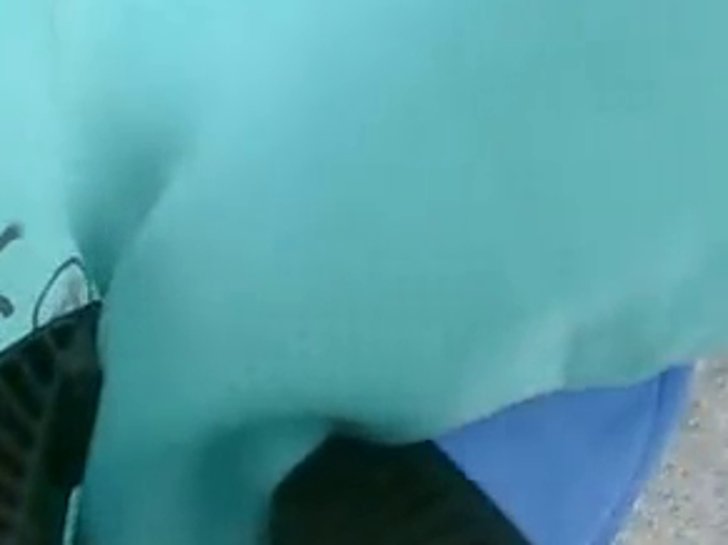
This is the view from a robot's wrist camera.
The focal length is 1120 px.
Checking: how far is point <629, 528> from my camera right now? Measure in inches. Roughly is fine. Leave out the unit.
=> 11
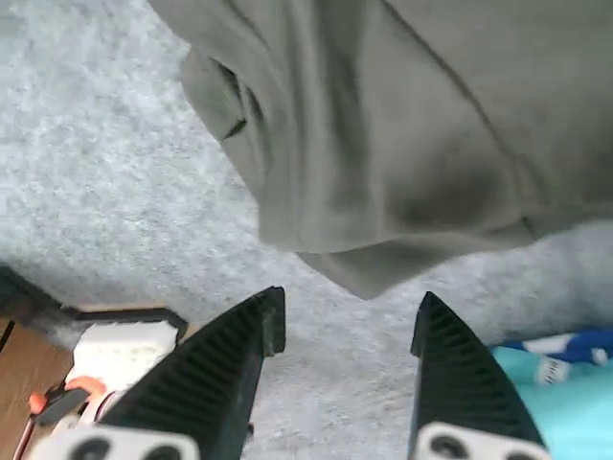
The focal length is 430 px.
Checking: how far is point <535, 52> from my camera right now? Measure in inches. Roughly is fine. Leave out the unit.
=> 5
